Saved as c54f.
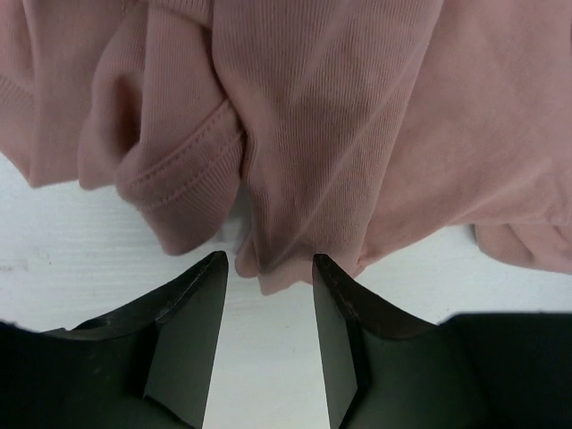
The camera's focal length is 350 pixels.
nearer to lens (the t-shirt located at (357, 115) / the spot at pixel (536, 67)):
The t-shirt located at (357, 115).
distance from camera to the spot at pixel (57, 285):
15 centimeters.
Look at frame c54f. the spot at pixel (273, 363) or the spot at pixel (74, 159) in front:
The spot at pixel (74, 159).
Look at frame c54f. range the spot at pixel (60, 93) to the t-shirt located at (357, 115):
9 centimeters.
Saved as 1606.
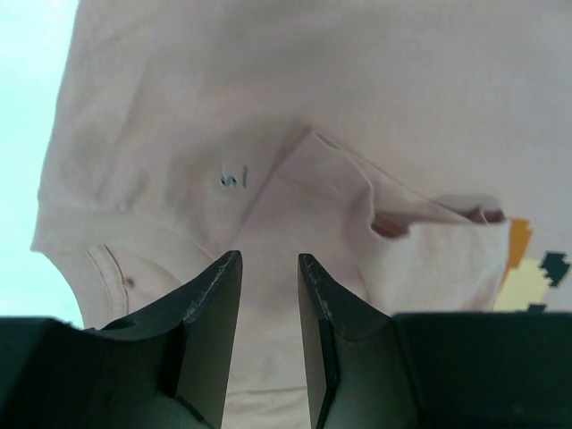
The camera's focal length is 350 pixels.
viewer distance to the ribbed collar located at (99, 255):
18 centimeters.
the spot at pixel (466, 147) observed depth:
18 centimeters.
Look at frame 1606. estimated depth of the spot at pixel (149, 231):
18 centimeters.
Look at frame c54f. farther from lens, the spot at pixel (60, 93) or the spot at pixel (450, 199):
The spot at pixel (450, 199).
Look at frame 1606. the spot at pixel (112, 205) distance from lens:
17 centimeters.
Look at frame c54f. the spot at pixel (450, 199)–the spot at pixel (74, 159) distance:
15 centimeters.
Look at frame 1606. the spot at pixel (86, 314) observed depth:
20 centimeters.
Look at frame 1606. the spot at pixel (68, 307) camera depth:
19 centimeters.
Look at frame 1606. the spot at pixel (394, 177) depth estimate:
18 centimeters.
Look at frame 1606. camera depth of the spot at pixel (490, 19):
15 centimeters.
